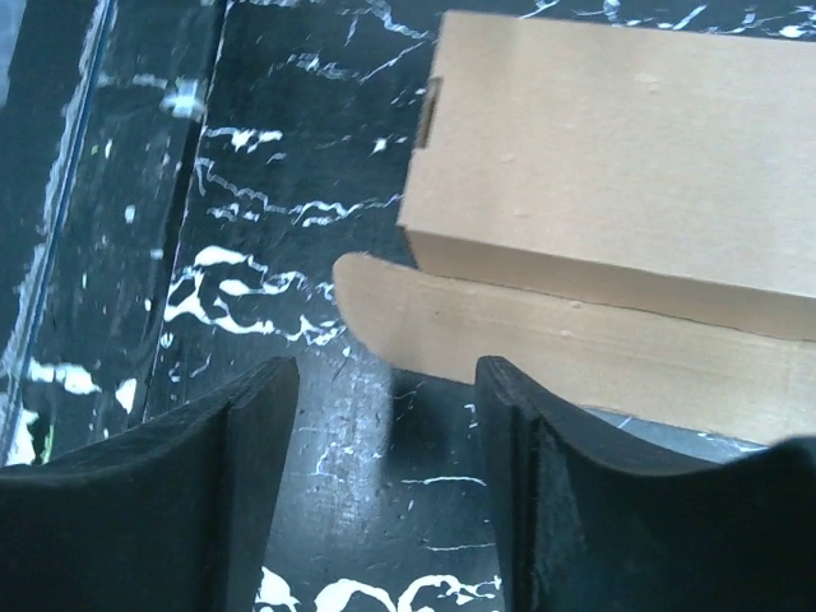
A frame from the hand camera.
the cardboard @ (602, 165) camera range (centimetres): 18
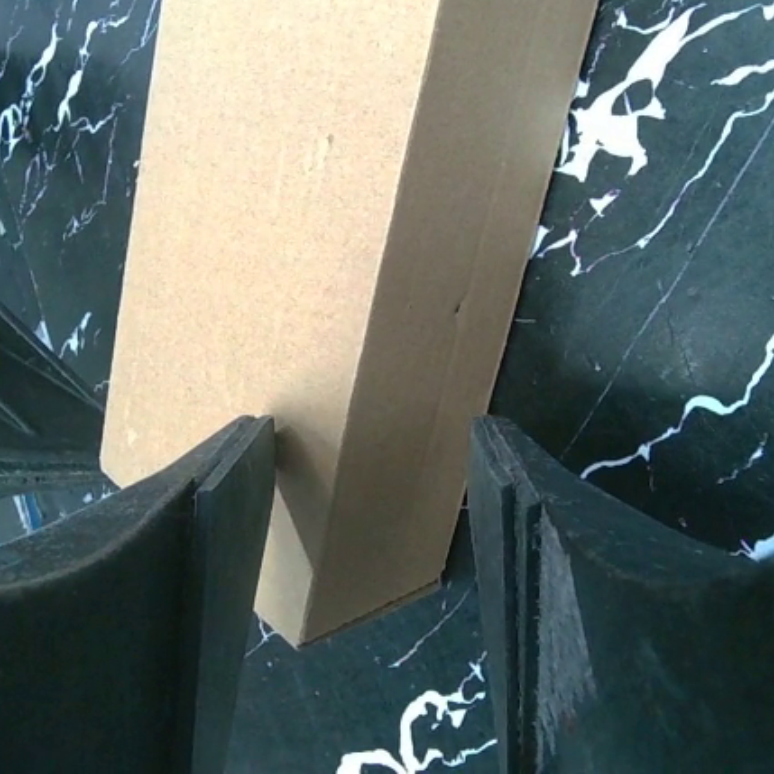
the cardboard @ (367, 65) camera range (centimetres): 13
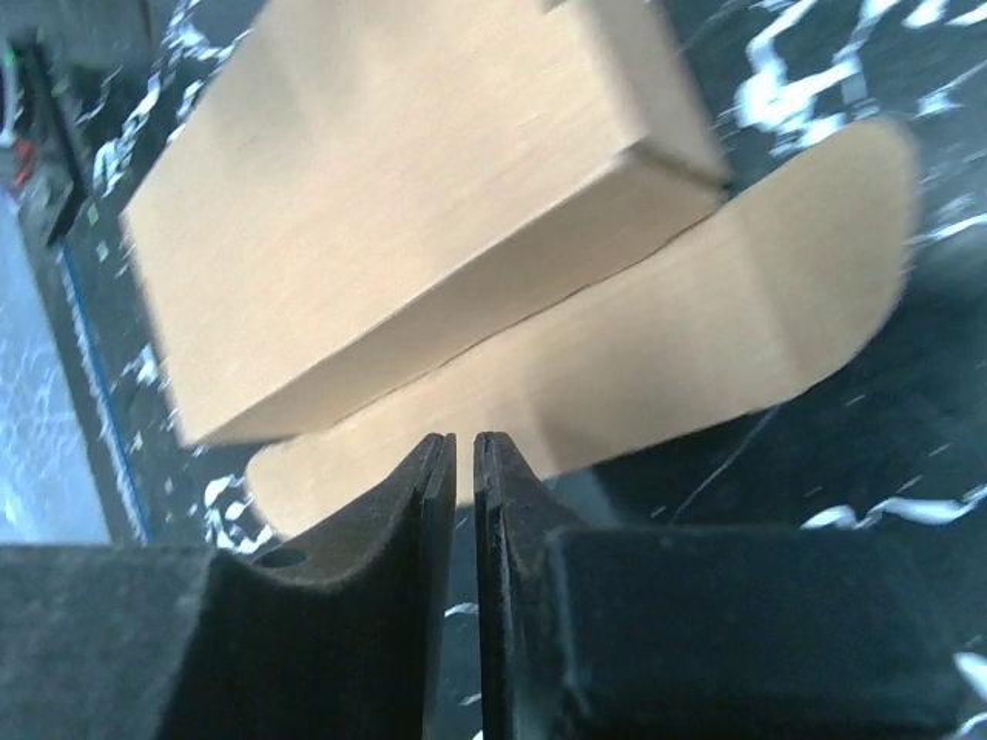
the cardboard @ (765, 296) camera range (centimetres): 14
